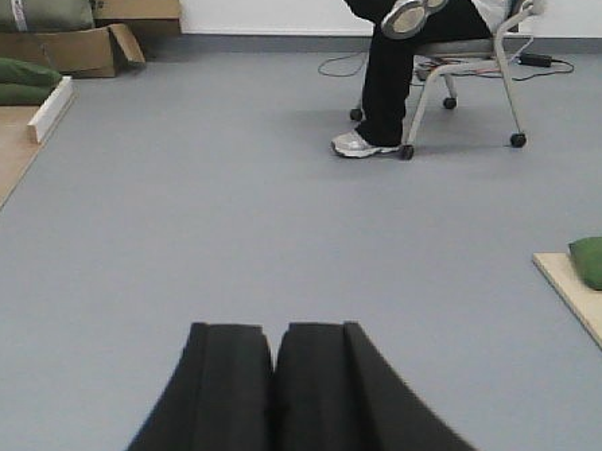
Prompt: Distance of the surface at x=77, y=269 from camera < 1 m? (yes/no)
Response: no

Prompt: Checking: how far is the surface at x=263, y=264 from my camera right now in metres? Number only.
Response: 1.86

Prompt: How far does the camera sit from the surface at x=387, y=280 in metres? Number only.
Response: 1.82

